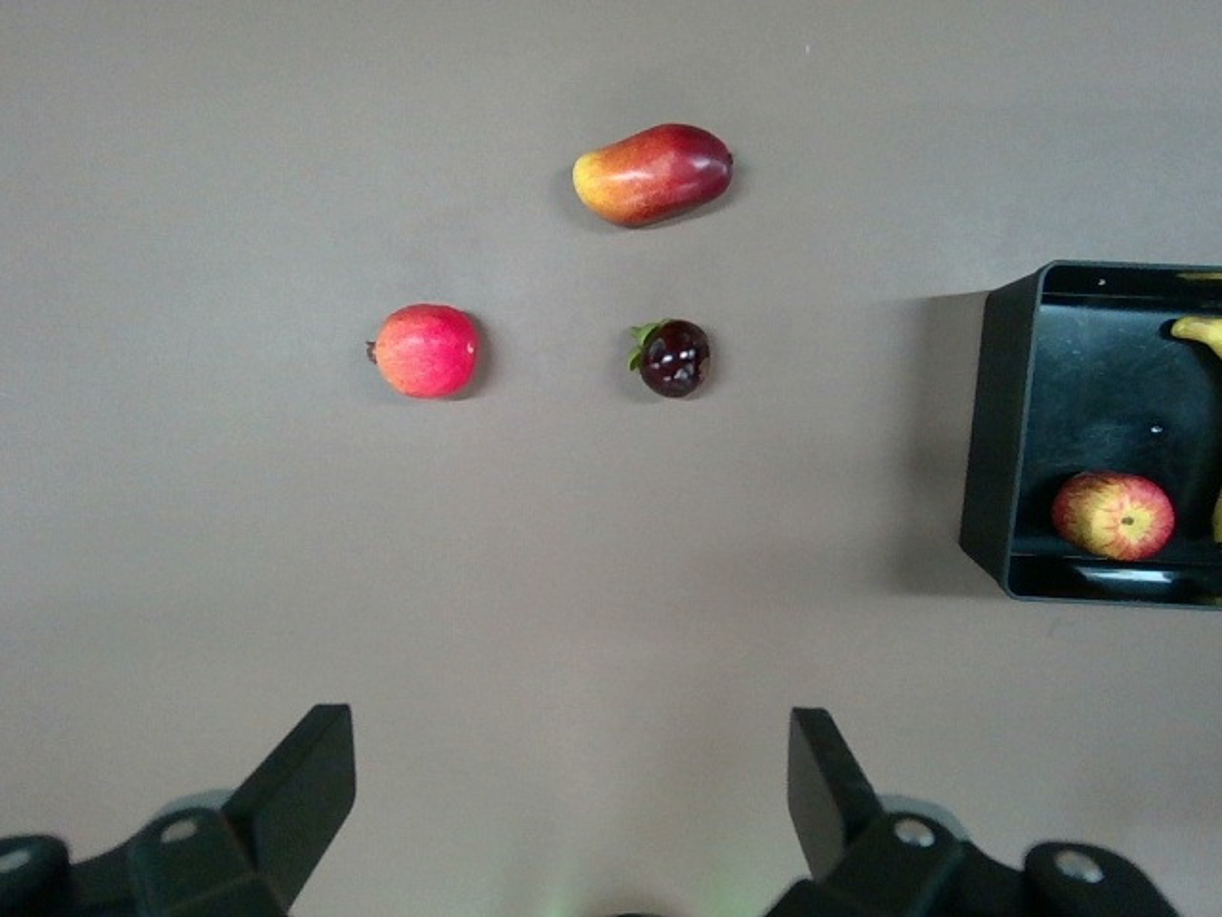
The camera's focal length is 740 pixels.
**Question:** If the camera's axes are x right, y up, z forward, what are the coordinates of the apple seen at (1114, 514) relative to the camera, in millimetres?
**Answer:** 378, -37, 558

